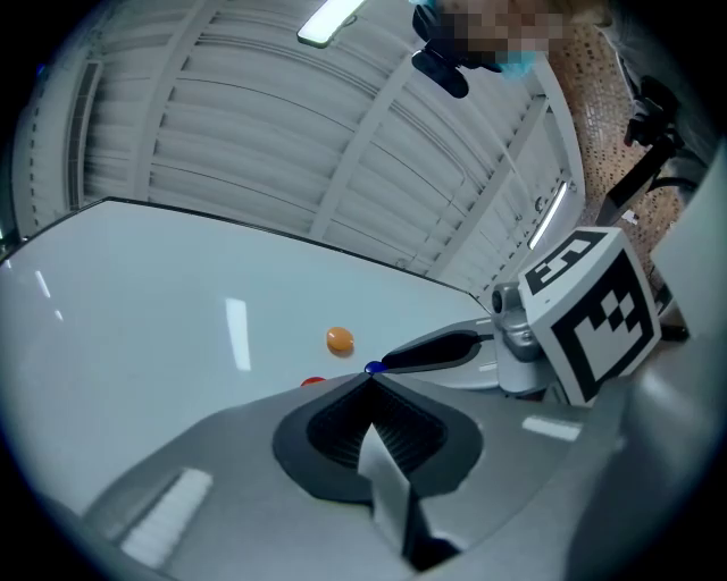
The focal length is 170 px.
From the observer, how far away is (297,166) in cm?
114.6

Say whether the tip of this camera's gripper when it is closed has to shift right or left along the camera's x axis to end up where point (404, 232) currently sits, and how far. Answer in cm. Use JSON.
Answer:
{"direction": "right", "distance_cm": 39.2}

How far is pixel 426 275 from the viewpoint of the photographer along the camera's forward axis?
2.206 m

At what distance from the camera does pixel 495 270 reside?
261.7 cm

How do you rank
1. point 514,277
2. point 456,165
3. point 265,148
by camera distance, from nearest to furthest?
point 265,148, point 456,165, point 514,277

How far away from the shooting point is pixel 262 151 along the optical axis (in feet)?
3.279

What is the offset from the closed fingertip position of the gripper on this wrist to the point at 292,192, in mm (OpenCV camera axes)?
(-637, -870, 1154)

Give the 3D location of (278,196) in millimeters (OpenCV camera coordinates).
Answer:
(-747, -782, 1253)

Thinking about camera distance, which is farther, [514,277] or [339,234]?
[514,277]

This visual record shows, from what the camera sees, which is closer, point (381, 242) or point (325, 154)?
point (325, 154)

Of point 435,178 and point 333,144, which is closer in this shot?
point 333,144

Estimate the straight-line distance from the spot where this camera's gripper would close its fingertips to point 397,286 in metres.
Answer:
0.285

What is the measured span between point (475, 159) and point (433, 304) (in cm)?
201.5

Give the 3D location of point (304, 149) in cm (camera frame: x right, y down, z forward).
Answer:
(-48.9, -110.0, 108.0)

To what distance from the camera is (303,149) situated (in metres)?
1.079

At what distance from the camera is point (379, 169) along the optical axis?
1.317 meters

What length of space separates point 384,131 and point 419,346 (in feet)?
5.487

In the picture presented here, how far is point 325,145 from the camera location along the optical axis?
3.624 ft

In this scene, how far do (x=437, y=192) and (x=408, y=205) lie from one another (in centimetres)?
36.4

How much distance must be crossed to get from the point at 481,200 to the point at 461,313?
6.449ft

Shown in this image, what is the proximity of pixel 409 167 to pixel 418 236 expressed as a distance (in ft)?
2.428

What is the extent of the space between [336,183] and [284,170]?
0.462 meters

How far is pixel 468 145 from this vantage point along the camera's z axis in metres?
1.297

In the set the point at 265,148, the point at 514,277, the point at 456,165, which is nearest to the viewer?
the point at 265,148

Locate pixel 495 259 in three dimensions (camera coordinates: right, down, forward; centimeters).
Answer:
(211.0, -49.7, 242.9)

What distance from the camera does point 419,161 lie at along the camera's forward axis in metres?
1.338
